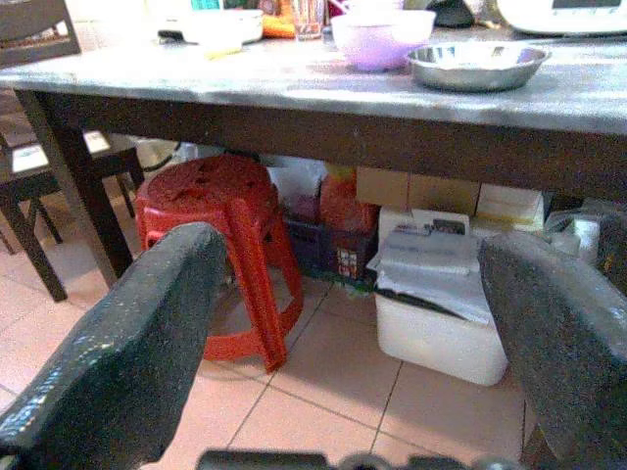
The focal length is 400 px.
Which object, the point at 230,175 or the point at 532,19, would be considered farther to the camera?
the point at 230,175

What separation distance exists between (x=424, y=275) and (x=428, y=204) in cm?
21.9

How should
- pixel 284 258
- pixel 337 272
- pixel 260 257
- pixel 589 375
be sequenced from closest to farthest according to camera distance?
1. pixel 589 375
2. pixel 260 257
3. pixel 284 258
4. pixel 337 272

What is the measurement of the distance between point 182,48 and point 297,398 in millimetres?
851

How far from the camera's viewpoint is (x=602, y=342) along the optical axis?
61 millimetres

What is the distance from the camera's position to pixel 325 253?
1.257 m

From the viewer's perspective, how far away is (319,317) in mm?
1174

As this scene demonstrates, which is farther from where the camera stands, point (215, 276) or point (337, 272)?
point (337, 272)

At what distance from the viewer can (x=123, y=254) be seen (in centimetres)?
102.7

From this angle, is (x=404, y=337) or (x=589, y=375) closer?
(x=589, y=375)

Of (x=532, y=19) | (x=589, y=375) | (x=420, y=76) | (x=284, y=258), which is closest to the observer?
(x=589, y=375)

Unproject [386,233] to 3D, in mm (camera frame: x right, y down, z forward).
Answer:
(198, 16, 1084)

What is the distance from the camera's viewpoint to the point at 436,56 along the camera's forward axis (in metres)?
0.506

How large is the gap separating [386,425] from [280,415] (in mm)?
242

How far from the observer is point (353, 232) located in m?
1.177

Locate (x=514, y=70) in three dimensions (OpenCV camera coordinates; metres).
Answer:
(0.203, -0.158, 0.402)

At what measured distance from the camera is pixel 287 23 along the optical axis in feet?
2.972

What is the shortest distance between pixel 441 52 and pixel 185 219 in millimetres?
543

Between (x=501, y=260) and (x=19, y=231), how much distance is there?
1.370 metres

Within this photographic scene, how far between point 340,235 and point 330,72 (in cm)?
67.7

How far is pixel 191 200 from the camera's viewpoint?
83.1 centimetres

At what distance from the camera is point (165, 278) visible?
0.071 meters

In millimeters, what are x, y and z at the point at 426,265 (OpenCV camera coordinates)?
(254, 86, 896)
